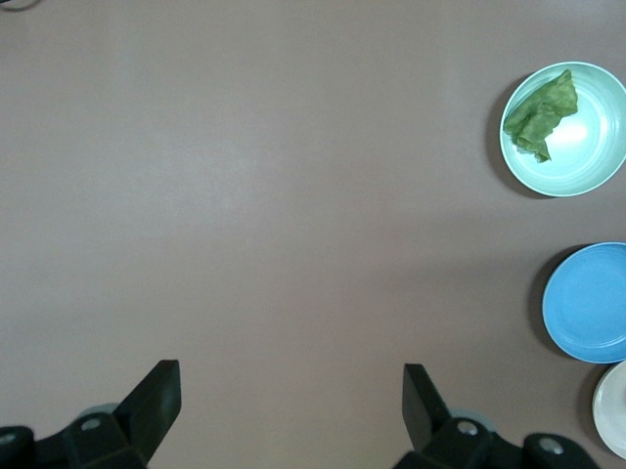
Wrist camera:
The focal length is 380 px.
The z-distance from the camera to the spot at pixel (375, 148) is 59.8 cm.
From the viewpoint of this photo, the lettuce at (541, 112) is 56.4 cm away.
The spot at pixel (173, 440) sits 64.1 cm from the camera.
